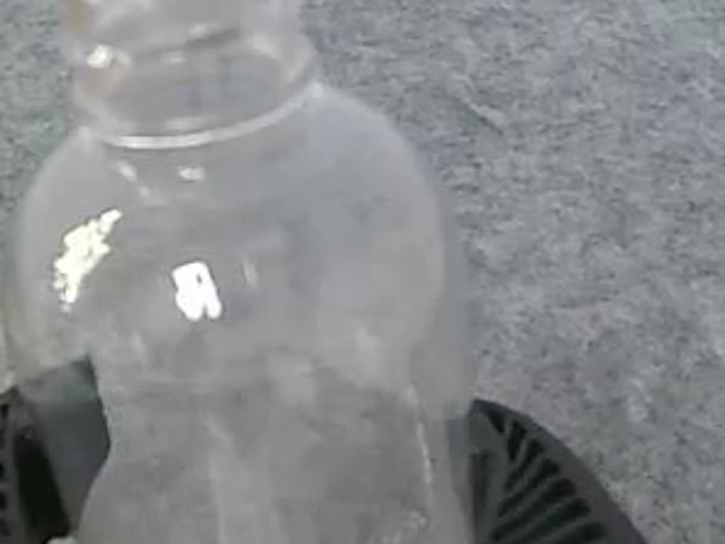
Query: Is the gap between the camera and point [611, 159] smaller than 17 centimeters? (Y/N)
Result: N
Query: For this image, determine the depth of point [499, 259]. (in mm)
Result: Relative to the camera, point [499, 259] sits at a depth of 312 millimeters.
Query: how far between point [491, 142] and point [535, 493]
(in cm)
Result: The actual distance between point [491, 142] and point [535, 493] is close to 24.0 centimeters.
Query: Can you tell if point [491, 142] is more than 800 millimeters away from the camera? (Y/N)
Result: N
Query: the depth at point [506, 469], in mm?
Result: The estimated depth of point [506, 469] from the camera is 115 millimeters.
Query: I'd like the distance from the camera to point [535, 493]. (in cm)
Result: The camera is separated from point [535, 493] by 11.0 centimeters.
